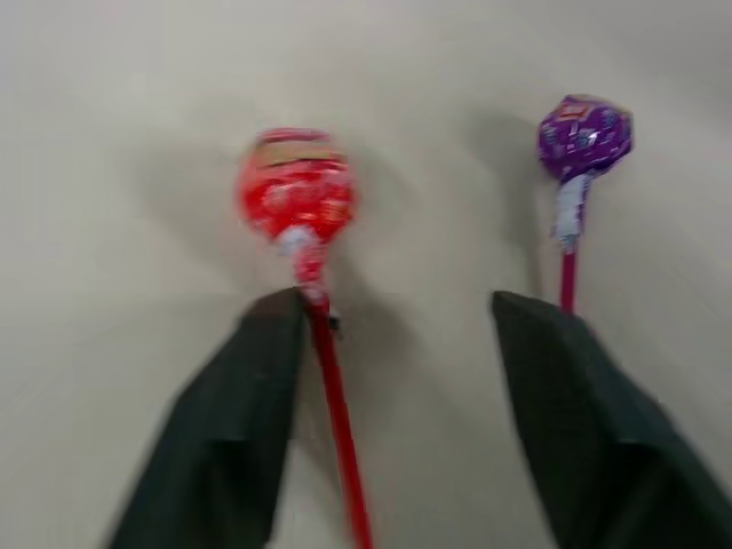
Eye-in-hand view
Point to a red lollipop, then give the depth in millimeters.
(x=294, y=195), 109 mm
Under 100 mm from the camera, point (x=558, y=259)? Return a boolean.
false
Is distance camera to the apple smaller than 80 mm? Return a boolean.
not in this picture
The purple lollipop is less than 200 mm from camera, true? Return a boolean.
true
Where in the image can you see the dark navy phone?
no dark navy phone in view
